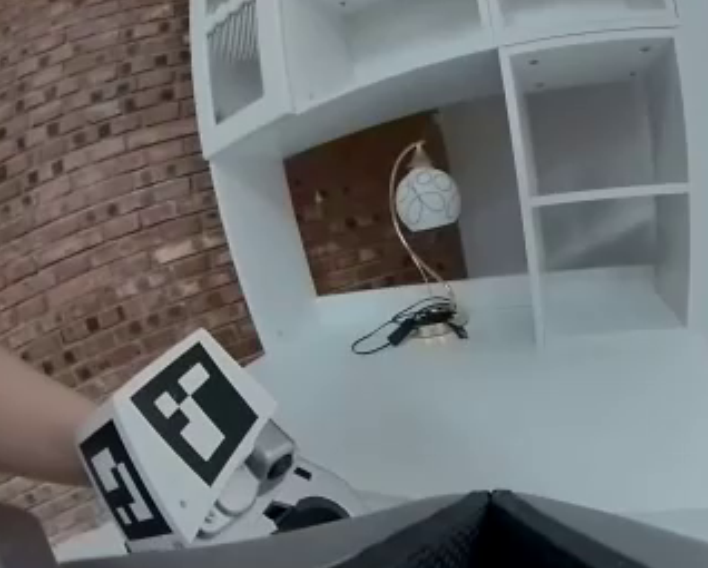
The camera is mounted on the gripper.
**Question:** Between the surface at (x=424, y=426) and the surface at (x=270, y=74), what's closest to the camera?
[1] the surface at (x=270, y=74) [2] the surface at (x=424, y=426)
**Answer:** 2

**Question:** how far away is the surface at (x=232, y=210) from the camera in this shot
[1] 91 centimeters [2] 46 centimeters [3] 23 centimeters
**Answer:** 1

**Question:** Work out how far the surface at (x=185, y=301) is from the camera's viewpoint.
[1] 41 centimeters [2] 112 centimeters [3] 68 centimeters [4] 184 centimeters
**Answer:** 2

